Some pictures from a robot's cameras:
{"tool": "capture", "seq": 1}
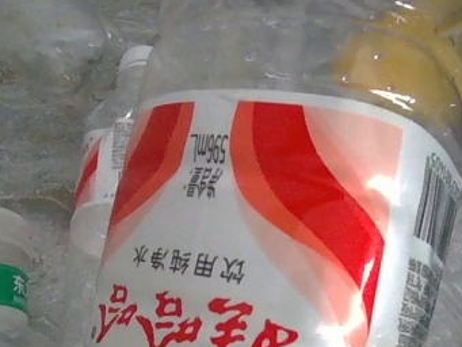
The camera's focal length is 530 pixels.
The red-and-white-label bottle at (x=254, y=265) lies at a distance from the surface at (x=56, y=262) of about 234 mm.
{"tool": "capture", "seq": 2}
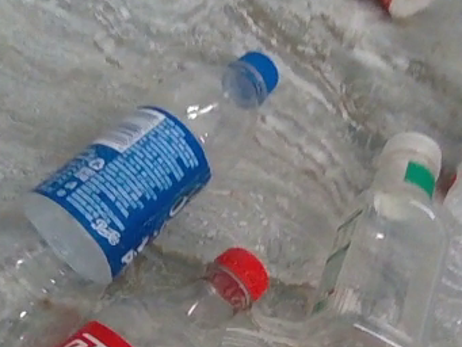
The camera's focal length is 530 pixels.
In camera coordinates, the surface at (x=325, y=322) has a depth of 272 mm.
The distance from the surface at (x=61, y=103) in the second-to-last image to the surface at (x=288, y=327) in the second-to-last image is 300 mm.
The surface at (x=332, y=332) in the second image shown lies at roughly 269 mm from the camera.
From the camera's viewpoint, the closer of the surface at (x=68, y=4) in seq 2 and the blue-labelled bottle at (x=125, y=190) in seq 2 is the blue-labelled bottle at (x=125, y=190) in seq 2.
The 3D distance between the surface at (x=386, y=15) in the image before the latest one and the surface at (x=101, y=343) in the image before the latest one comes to 66 mm.
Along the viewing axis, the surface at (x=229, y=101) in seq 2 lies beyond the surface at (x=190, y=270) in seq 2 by 49 mm.
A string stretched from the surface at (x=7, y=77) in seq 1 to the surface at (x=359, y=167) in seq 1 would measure 308 mm.
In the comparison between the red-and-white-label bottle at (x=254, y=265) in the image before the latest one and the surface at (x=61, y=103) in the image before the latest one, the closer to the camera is the red-and-white-label bottle at (x=254, y=265) in the image before the latest one.
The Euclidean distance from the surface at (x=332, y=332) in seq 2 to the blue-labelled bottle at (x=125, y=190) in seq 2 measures 128 mm.
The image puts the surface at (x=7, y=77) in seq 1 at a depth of 335 mm.
